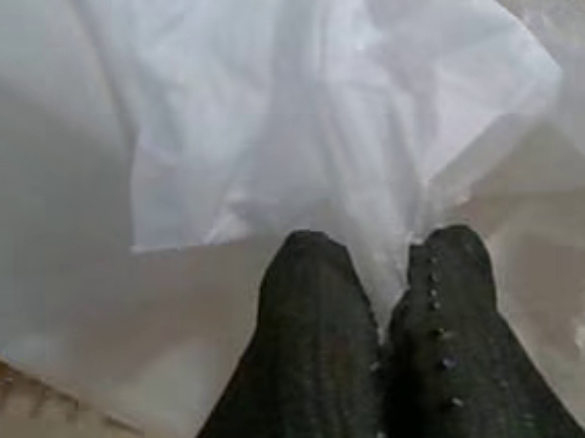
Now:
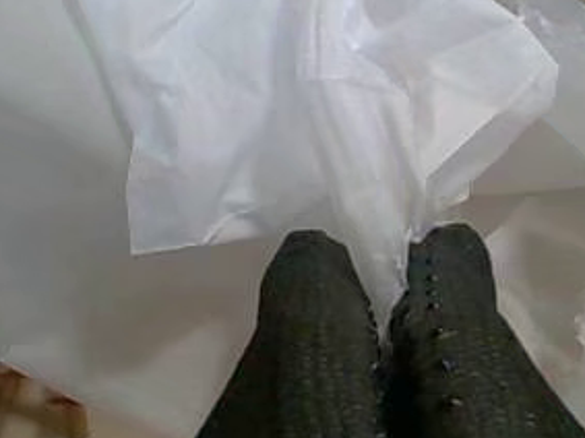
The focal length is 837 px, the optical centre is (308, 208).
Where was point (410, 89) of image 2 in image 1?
moved
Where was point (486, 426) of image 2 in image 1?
on the gripper
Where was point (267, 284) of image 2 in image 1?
on the gripper
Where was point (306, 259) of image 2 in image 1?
on the gripper
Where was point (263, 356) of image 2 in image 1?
on the gripper
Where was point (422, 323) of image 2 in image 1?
on the gripper
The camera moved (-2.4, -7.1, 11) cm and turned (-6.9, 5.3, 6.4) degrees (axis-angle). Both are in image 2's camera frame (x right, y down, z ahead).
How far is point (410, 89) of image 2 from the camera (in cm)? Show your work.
Same point in image 1: it moved, so can't triangulate
Depth: about 10.9 cm
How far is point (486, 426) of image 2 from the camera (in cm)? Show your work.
Same point in image 1: it moves with the camera, so can't triangulate
Depth: about 6.2 cm
